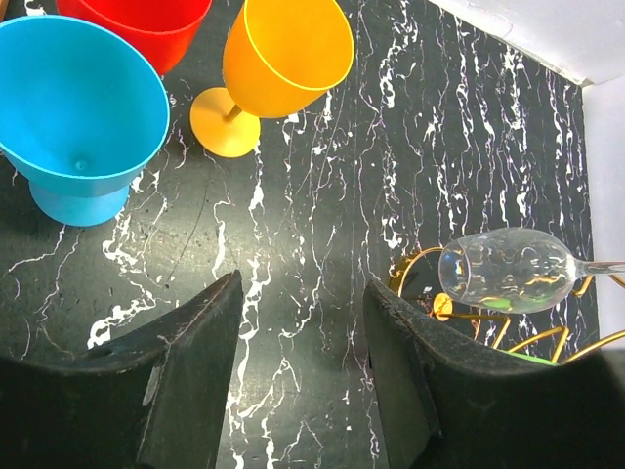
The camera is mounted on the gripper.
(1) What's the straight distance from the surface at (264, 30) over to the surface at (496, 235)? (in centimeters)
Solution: Approximately 24.4 cm
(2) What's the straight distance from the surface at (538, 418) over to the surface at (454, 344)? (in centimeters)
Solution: Approximately 4.1 cm
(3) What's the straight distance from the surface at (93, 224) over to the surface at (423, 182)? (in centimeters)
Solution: Approximately 40.8 cm
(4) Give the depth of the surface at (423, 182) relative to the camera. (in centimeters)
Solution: Approximately 53.2 cm
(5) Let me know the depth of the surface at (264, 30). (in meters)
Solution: Approximately 0.295 m
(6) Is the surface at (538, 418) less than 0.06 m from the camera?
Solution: Yes
